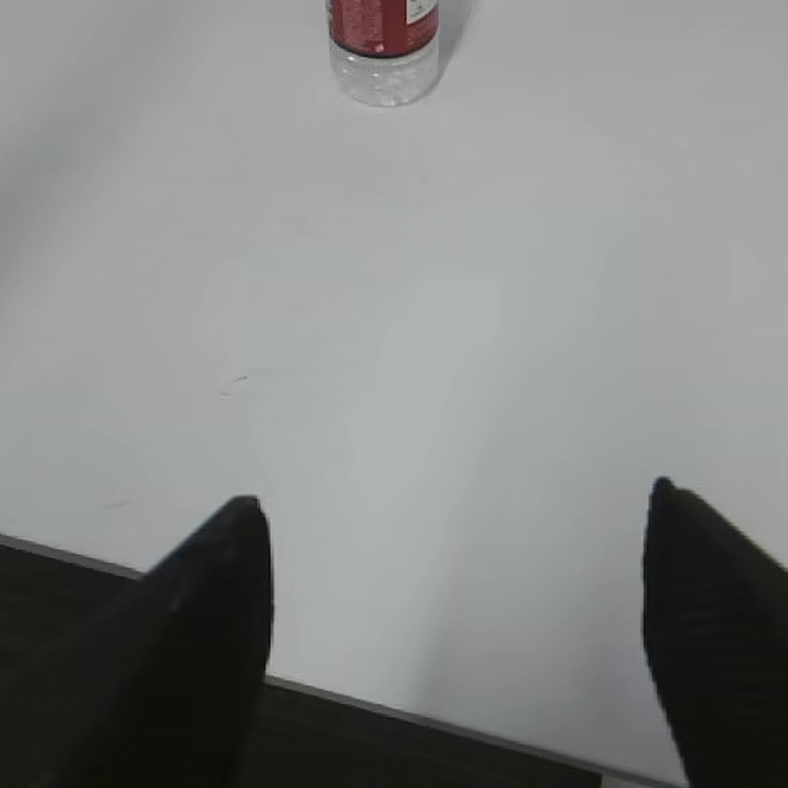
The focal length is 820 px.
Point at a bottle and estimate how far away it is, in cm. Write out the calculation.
Location: (385, 39)
Edges: (331, 52), (439, 52)
Size in pixels = 439 - 331 = 108 px
Physical size ≈ 6.0 cm
Depth = focal length × physical size / size in pixels = 820 × 6.0 / 108 = 45.6 cm
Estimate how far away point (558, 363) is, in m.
0.378
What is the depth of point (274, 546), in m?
0.324
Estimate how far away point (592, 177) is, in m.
0.448
